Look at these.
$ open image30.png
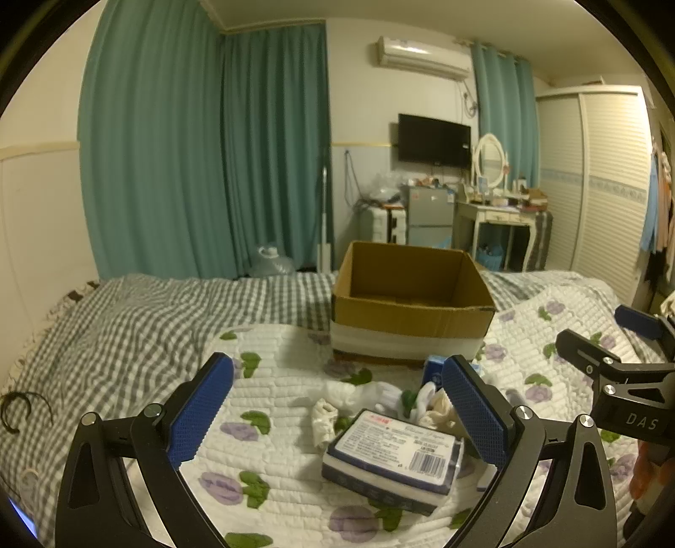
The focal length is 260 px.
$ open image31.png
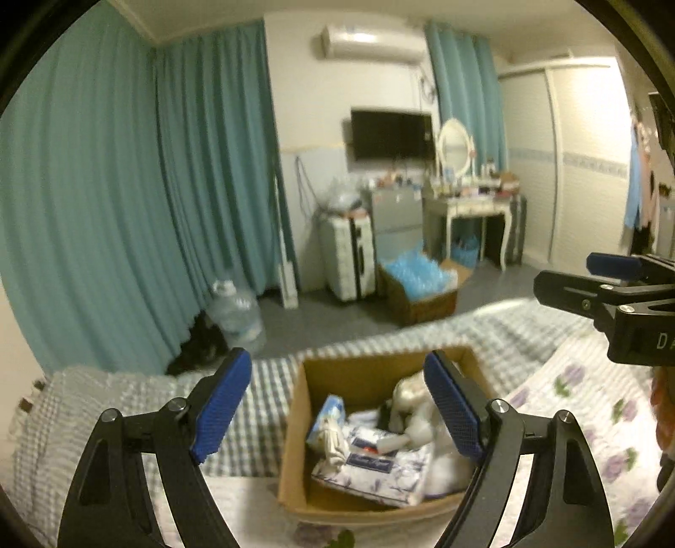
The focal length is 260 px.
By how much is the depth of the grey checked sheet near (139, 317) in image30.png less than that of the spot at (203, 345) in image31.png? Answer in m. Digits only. 1.16
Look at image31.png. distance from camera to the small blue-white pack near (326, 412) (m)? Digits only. 0.28
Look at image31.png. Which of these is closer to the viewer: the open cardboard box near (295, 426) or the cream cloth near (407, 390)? open cardboard box
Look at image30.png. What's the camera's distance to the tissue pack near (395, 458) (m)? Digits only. 0.18
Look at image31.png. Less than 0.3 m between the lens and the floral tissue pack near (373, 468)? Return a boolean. True
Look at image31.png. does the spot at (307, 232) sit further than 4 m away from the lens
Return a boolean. False
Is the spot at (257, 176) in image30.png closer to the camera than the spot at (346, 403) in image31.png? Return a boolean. False
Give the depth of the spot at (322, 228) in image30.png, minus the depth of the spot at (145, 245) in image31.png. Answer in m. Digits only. 0.90
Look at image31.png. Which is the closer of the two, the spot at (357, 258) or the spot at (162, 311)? spot at (162, 311)
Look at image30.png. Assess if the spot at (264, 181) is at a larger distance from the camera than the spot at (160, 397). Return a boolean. True
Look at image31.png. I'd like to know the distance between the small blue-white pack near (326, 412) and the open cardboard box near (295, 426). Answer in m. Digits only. 0.06
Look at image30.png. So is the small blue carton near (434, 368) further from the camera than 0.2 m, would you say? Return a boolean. True
